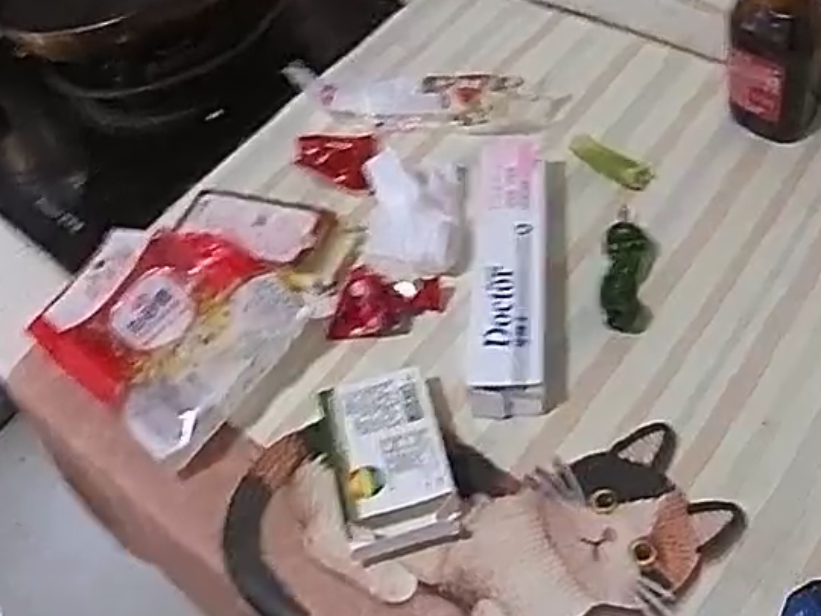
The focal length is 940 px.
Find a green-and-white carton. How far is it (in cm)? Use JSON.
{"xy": [393, 463], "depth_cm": 53.4}
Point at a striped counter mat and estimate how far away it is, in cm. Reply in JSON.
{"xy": [820, 333], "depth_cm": 55.2}
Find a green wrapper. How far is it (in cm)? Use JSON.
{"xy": [630, 276], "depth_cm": 60.2}
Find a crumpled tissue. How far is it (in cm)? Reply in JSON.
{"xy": [412, 212], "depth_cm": 66.1}
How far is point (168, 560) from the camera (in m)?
0.639
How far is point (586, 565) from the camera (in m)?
0.495
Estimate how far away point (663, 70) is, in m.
0.725
